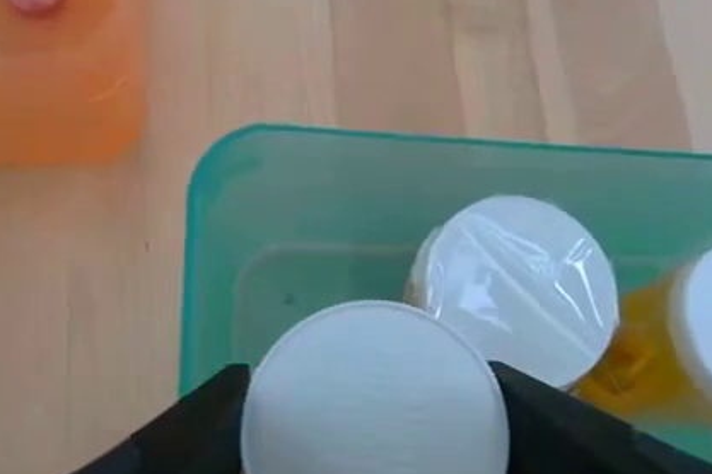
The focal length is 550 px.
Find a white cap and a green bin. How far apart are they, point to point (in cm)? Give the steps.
White cap: at (279, 439), depth: about 8.8 cm
Green bin: at (460, 156), depth: about 13.8 cm
Gap across the image: about 7.2 cm
Depth gap = 13.8 - 8.8 = 5.0 cm
Distance = sqrt(gap across the image^2 + depth gap^2) = sqrt(7.2^2 + 5.0^2) = 8.8 cm
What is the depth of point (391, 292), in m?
0.188
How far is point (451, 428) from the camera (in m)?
0.089
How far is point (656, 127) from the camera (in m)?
0.217
